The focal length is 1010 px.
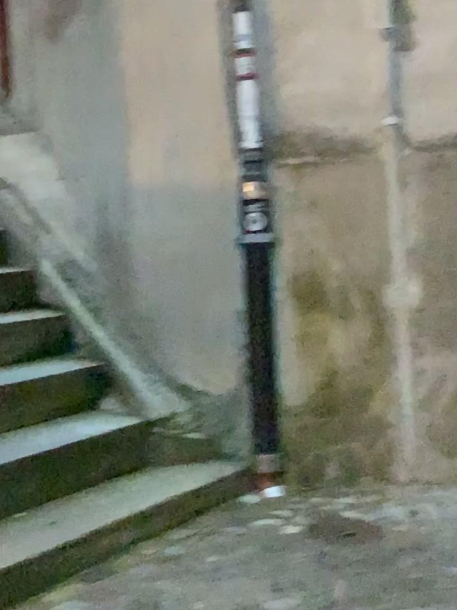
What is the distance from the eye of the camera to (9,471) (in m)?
3.47

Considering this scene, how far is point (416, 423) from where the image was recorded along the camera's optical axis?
12.8ft

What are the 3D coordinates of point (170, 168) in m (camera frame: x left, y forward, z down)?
(0.23, 4.00, -0.55)

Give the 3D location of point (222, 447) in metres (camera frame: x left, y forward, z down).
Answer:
(0.02, 3.95, 0.54)

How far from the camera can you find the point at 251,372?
3928 millimetres

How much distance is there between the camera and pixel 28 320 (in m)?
4.39

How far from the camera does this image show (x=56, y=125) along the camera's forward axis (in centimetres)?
474

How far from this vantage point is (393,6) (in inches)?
156

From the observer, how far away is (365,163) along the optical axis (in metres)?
3.95

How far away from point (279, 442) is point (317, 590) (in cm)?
102

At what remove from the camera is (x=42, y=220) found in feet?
15.7

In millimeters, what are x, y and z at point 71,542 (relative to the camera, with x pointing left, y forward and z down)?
(482, 3211, 726)

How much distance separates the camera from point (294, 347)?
3.94 m

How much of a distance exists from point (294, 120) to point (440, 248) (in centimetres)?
77
